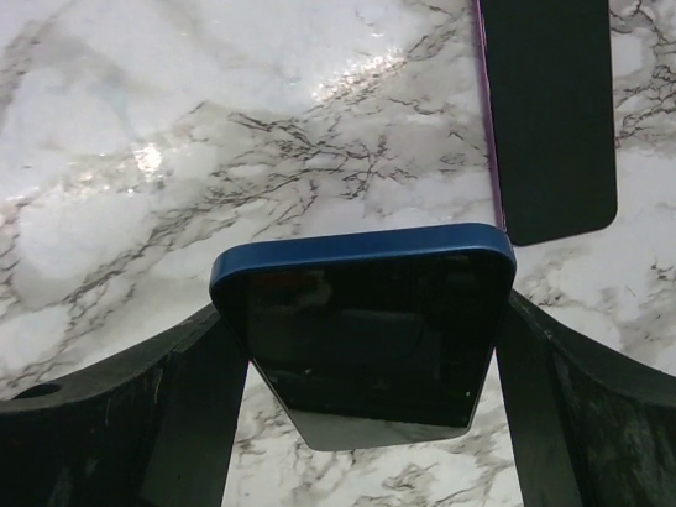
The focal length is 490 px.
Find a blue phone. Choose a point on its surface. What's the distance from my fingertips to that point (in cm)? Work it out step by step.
Where the fingertips would meet: at (373, 298), depth ≈ 14.9 cm
Blue phone: at (367, 329), depth ≈ 12.6 cm
Ahead = object depth − fingertip depth = 12.6 − 14.9 = -2.3 cm
Right of the fingertips ≈ -0.1 cm
Down from the fingertips ≈ 0.5 cm
Total distance = √(ahead² + right² + down²) = √((-2.3)² + (-0.1)² + 0.5²) = 2.4 cm
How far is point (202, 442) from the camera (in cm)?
10.6
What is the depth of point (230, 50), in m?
0.23
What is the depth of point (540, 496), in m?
0.10
